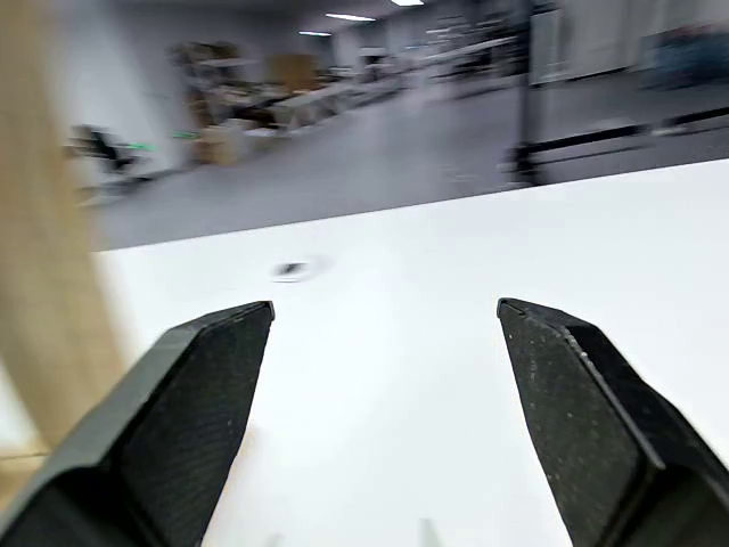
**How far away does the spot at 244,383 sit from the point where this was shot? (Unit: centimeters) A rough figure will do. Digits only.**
8

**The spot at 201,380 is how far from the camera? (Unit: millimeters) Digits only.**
65

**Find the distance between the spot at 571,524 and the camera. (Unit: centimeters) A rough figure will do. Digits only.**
7

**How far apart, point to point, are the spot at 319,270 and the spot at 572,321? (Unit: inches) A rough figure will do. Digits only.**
12

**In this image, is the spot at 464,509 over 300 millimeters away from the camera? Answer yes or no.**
No

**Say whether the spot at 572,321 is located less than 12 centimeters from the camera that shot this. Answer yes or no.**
Yes

